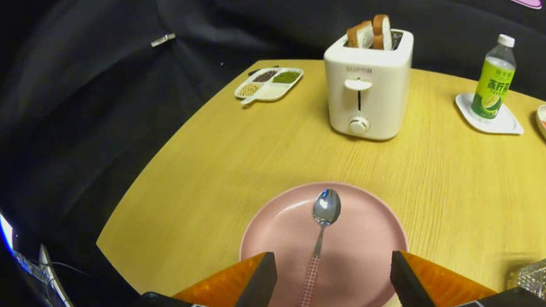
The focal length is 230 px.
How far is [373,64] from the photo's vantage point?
0.283 metres

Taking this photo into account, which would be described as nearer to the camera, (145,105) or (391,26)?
(391,26)

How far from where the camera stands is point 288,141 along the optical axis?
0.443 metres

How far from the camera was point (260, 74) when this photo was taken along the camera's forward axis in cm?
71.2

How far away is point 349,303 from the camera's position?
0.202 metres

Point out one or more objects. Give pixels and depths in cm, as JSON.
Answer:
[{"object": "plate", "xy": [365, 243], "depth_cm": 25.2}, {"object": "spoon", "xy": [319, 243], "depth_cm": 27.1}]

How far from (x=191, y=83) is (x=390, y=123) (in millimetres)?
987

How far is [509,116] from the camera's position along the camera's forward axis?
0.302 m

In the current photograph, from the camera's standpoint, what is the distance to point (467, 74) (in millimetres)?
492

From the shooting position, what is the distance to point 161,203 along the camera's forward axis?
414mm

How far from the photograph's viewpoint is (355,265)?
23.6cm

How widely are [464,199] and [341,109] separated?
0.850 feet

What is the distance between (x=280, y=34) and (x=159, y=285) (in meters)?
0.862

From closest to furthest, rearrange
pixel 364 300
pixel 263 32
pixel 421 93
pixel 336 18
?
pixel 364 300, pixel 421 93, pixel 336 18, pixel 263 32

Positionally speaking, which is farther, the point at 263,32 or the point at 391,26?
the point at 263,32

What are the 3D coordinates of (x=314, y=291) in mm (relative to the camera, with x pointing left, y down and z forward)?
(-38, 184, 226)

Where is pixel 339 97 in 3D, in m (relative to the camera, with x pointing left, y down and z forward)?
(-0.103, -0.106, 0.359)

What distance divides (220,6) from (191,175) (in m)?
0.758
